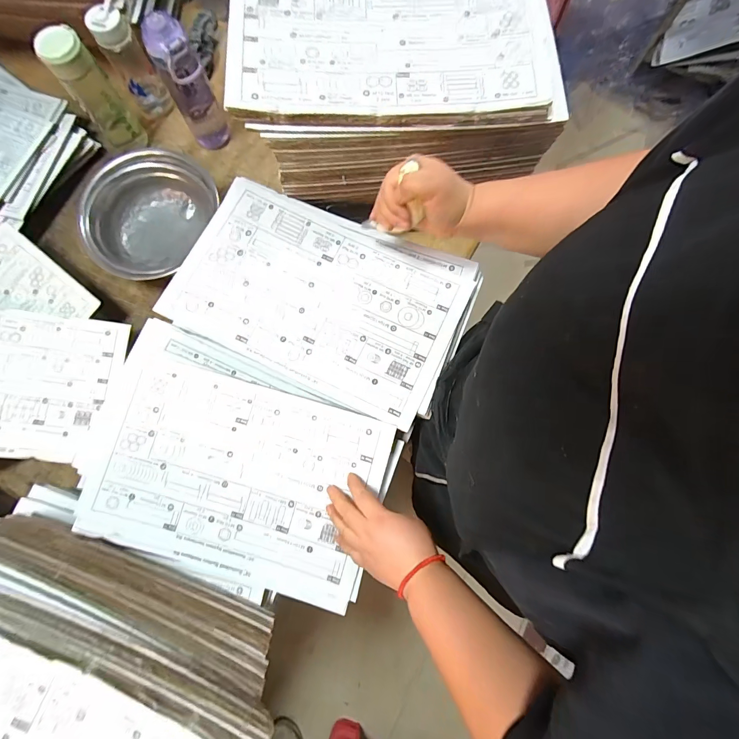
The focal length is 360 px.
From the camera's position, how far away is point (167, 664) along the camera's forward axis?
0.360m

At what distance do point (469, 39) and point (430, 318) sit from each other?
1.151ft

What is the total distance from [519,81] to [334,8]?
0.258 metres

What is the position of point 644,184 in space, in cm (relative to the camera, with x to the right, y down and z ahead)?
(17.5, -11.8, 22.8)

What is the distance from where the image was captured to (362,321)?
517 mm

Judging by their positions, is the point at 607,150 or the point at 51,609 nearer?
the point at 51,609

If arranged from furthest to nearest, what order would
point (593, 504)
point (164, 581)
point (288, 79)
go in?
1. point (164, 581)
2. point (288, 79)
3. point (593, 504)

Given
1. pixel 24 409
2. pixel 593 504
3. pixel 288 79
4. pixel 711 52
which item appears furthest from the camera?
pixel 711 52

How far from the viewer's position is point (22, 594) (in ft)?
1.218

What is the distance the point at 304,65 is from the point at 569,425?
0.515 meters

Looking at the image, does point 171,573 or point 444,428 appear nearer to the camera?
point 444,428

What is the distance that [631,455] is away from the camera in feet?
0.549

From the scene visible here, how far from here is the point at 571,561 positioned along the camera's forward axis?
16.9cm

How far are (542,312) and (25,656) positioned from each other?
1.756 ft

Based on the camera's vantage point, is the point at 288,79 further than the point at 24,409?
No

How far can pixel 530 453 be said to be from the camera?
0.691 feet

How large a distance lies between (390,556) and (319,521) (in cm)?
12.8

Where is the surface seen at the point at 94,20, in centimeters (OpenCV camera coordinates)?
(-47.3, -59.9, 61.2)

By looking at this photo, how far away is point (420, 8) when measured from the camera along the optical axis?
468mm

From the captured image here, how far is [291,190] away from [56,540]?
58.9 centimetres

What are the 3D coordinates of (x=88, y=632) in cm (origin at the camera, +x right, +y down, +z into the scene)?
(-28.4, 26.5, 36.0)

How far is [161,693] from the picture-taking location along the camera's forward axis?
0.331 metres

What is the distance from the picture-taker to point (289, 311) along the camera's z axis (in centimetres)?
51.7
